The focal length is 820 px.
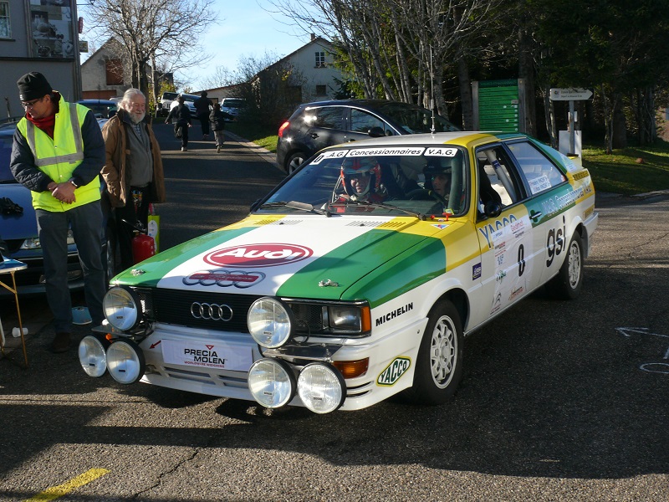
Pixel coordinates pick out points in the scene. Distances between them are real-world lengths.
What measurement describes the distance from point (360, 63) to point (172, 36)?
39322 mm

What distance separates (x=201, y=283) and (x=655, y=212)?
34.8 ft

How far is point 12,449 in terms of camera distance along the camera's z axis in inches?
169

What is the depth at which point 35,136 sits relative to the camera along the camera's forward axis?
5898 mm

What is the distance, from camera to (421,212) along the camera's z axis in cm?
532

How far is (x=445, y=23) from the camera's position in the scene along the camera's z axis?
18.0m

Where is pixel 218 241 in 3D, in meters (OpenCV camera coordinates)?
(-0.73, -0.06, 5.16)

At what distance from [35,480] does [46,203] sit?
8.38 ft

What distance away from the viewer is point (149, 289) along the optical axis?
4.55m

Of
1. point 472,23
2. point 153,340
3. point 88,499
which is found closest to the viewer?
point 88,499

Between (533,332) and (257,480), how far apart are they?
297 centimetres

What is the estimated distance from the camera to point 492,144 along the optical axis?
603 centimetres

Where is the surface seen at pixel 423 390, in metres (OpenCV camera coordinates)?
(0.48, 0.76, 4.47)

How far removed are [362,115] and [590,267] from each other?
269 inches

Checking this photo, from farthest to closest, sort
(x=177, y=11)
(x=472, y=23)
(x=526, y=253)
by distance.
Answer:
(x=177, y=11) → (x=472, y=23) → (x=526, y=253)

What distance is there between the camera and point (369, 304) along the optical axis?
4.02 m

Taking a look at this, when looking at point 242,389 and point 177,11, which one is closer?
point 242,389

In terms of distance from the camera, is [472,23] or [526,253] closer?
[526,253]

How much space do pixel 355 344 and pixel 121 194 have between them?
392 cm

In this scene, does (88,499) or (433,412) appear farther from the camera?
(433,412)

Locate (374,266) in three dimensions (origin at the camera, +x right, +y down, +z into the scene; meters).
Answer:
(0.21, 0.08, 4.33)

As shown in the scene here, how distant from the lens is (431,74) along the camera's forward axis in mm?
17906

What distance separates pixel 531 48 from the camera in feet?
75.5
